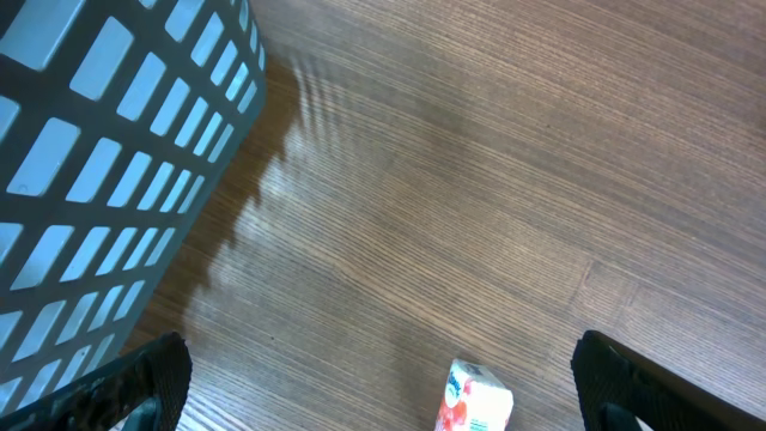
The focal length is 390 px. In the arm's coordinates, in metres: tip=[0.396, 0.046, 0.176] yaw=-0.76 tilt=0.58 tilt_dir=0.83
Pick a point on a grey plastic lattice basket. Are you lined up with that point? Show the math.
Grey plastic lattice basket: pixel (134, 85)
Spot straight below the gripper: (384, 296)
Offset right in the image: about -0.093 m
Offset up in the image: about 0.087 m
Image right, in the arm's axes = (cos(yaw), sin(yaw)) = (cos(-0.76), sin(-0.76)) = (0.725, -0.689)
Image up, in the arm's axes = (-sin(yaw), cos(yaw)) = (0.689, 0.725)
Move = offset right * image right + offset up * image up = -0.093 * (0.725, -0.689) + 0.087 * (0.689, 0.725) = (-0.007, 0.127) m
Goal = tip + move = (0.396, 0.046) + (-0.007, 0.127) = (0.389, 0.173) m
Distance to move = sqrt((-0.007)^2 + 0.127^2) = 0.127 m
Lined up (within 0.02 m)? 0.127 >= 0.02, so no
